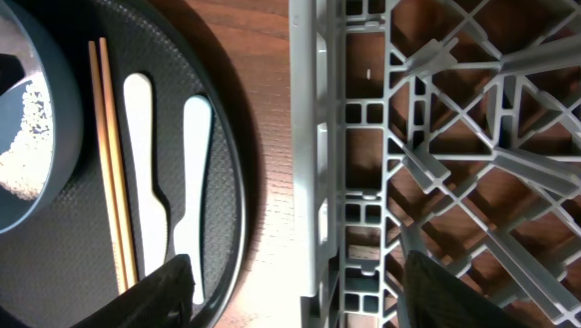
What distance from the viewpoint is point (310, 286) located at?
14.2cm

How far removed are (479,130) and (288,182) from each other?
0.13 meters

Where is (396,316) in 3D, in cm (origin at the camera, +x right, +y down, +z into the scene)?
(7.7, 11.0, 23.4)

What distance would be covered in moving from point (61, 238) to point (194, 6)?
0.24 m

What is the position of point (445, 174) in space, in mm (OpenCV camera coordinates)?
(79, 5, 163)

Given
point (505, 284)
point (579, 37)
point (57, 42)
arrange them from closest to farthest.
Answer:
point (579, 37) < point (505, 284) < point (57, 42)

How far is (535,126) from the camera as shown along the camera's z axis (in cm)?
18.4

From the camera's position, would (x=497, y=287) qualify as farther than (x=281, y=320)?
No

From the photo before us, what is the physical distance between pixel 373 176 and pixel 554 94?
115mm

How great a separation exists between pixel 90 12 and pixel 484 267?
346mm

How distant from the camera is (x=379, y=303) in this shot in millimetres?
225

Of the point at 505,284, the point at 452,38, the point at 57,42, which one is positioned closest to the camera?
the point at 452,38

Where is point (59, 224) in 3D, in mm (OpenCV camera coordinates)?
(-213, 56, 300)

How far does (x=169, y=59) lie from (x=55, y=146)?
10.1cm

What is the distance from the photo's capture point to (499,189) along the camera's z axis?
20.6 cm

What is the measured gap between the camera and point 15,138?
290 mm

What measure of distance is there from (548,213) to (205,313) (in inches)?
10.15

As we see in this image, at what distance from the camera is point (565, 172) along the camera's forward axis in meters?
0.12

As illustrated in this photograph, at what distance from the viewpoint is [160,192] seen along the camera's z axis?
265 millimetres

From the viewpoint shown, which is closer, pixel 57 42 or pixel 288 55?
pixel 288 55

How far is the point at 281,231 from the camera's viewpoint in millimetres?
251

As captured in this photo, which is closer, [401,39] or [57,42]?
[401,39]

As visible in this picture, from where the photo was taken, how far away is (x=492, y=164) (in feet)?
0.62
